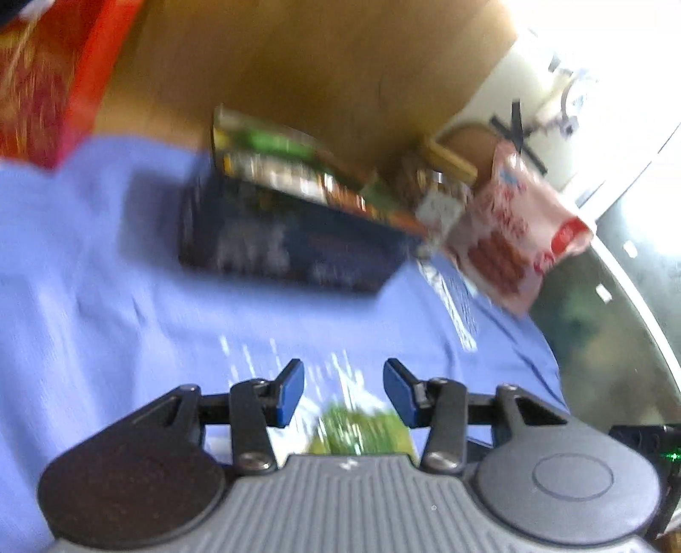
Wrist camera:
which one closer to camera, the pink snack bag at (511, 230) or the blue cloth at (107, 298)?
Answer: the blue cloth
Compare the green snack packet at (362, 434) with the dark floor at (605, 340): which one is closer to the camera?
Answer: the green snack packet
What's the depth of the dark snack box at (290, 238) in this frame?
Answer: ~8.5 in
what is distance of point (482, 158) to the camera
Answer: ~17.0 in
the depth at point (263, 92)?
Answer: ~11.4 in
